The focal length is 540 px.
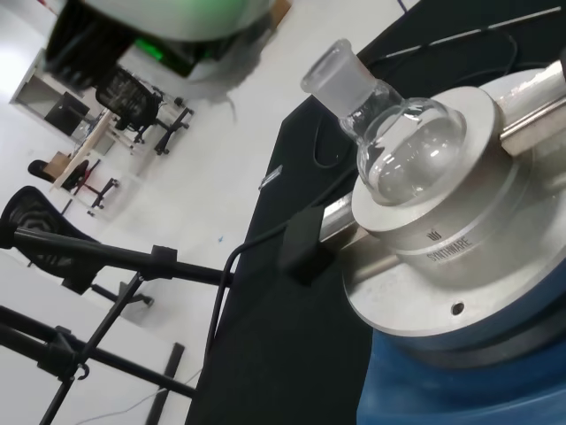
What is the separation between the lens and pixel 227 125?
177.48 inches

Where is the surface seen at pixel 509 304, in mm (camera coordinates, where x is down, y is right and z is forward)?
(33, 81, 198)

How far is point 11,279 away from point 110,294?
1.623 meters

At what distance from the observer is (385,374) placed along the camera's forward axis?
0.271 meters

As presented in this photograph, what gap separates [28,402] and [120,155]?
5165 mm

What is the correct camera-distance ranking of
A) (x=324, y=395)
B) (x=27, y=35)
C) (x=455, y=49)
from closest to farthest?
(x=324, y=395)
(x=455, y=49)
(x=27, y=35)

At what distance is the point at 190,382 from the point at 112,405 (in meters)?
0.317

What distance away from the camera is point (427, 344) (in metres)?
0.226

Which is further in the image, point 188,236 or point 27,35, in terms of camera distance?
point 27,35

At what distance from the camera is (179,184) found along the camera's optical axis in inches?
182.07

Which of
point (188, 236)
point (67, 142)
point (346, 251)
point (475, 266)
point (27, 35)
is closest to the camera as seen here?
point (475, 266)

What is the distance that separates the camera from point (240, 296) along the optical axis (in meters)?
0.590

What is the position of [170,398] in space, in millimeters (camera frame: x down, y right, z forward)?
(745, -462, 2181)

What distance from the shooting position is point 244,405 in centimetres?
46.0

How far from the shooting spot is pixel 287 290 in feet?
1.687

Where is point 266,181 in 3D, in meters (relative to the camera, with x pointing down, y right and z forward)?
(-0.043, -0.026, 0.735)

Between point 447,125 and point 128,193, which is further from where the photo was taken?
point 128,193

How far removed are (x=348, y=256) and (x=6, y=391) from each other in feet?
5.667

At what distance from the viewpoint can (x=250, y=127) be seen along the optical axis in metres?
3.913

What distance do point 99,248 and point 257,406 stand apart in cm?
32.0

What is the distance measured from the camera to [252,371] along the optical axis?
0.481 m

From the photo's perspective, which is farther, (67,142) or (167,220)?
(67,142)

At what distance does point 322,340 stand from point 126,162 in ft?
21.278
